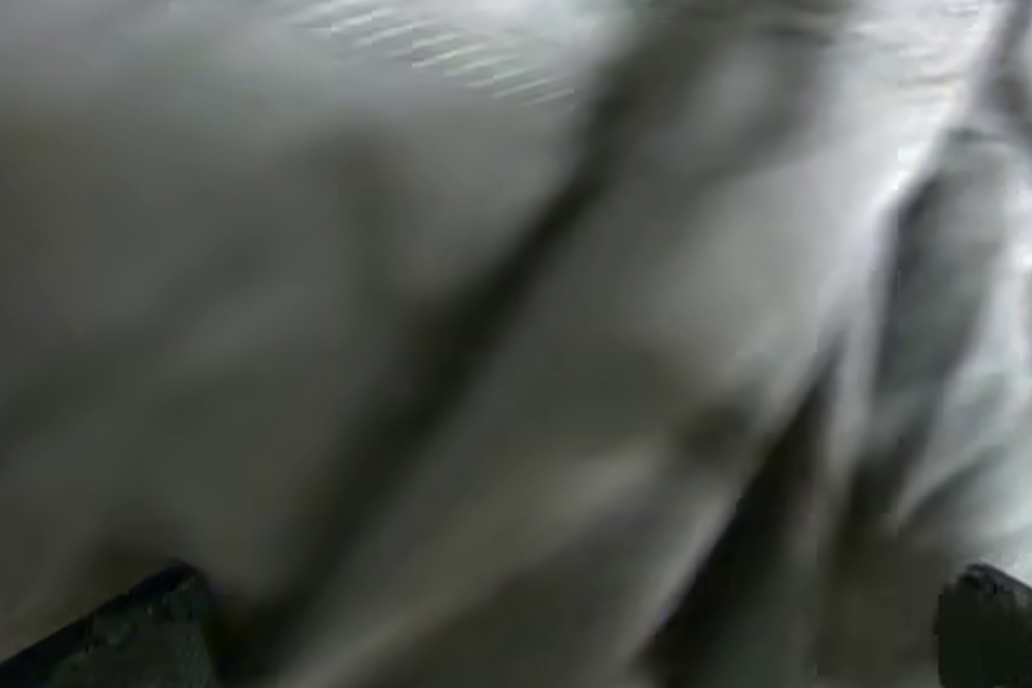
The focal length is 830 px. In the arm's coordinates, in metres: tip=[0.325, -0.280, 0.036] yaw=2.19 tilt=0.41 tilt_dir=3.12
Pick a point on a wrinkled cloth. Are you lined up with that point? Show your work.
Wrinkled cloth: at (426, 236)
Going straight down, the gripper lands at: (523, 519)
Gap right in the image ≈ -0.013 m
Gap up in the image ≈ 0.042 m
Image right, in the arm's axes = (cos(yaw), sin(yaw)) = (cos(2.19), sin(2.19)) = (-0.580, 0.814)
Image up, in the arm's axes = (-sin(yaw), cos(yaw)) = (-0.814, -0.580)
Move = gap right × image right + gap up × image up = -0.013 × (-0.580, 0.814) + 0.042 × (-0.814, -0.580) = (-0.027, -0.035) m
Target = tip + move = (0.325, -0.280) + (-0.027, -0.035) = (0.298, -0.315) m
Length of the move = √((-0.027)² + (-0.035)²) = 0.044 m
Lined up (within 0.02 m)? 0.044 ≥ 0.02, so no
